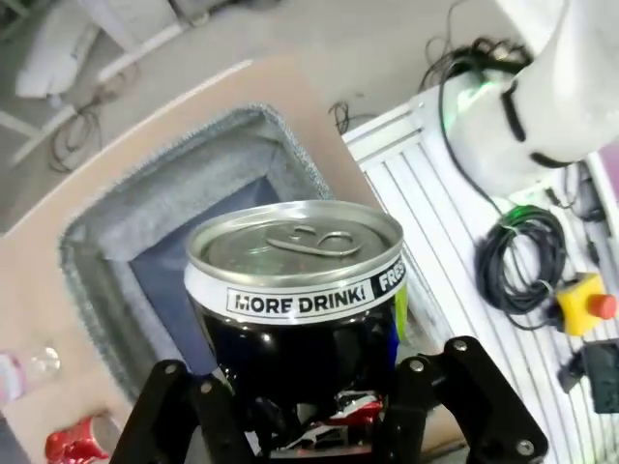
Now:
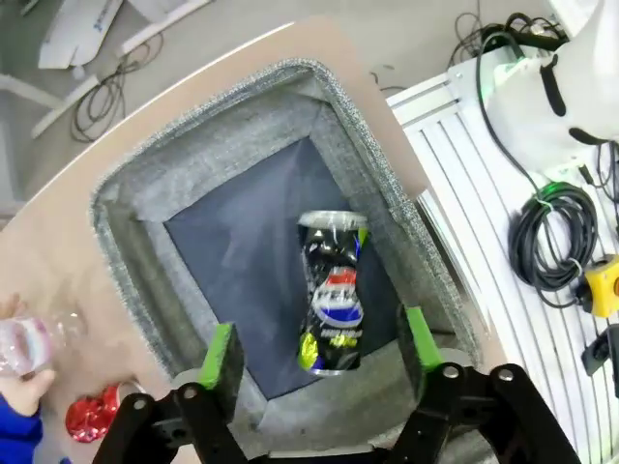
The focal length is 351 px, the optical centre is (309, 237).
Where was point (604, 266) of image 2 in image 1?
[575, 285]
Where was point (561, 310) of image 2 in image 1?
[533, 332]
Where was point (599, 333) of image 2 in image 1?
[574, 352]
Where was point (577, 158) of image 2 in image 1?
[542, 181]
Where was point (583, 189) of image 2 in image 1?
[551, 211]
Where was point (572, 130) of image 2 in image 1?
[533, 155]
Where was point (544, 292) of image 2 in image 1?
[513, 315]
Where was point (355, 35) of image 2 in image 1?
[326, 63]
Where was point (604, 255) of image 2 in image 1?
[575, 274]
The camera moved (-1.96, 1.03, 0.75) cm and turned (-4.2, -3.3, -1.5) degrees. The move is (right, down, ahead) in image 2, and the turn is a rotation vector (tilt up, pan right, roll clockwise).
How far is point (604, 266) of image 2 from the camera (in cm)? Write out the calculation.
In image 1: (575, 285)
Lens distortion: too large to triangulate
Estimated depth ~ 38.6 cm
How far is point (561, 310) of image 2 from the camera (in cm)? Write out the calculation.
In image 1: (533, 332)
Lens distortion: too large to triangulate
Estimated depth ~ 43.6 cm
